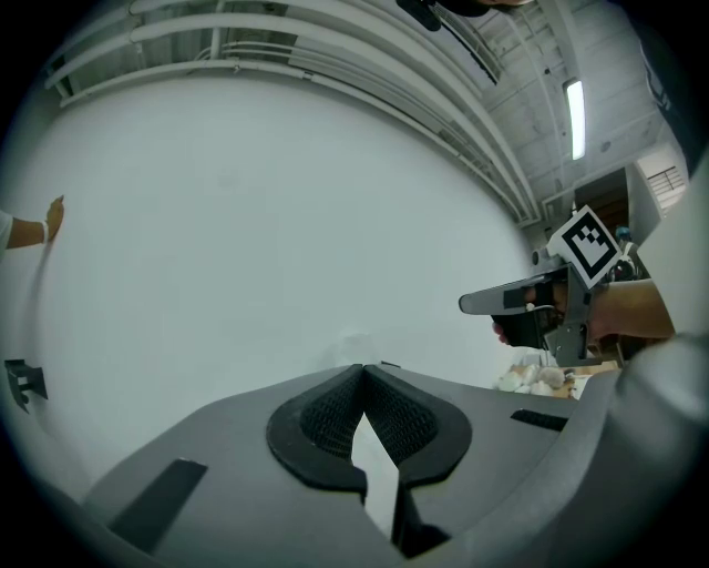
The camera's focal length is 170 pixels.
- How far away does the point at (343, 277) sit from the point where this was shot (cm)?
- It's 46.2 cm away.
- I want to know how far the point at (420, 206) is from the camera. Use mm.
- Roughly 742 mm from the viewpoint.
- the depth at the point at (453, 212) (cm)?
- 92.4 cm from the camera.
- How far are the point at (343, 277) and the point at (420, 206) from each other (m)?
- Straight line: 0.570 m.
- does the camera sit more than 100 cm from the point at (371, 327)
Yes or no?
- No
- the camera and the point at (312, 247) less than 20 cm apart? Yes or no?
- No
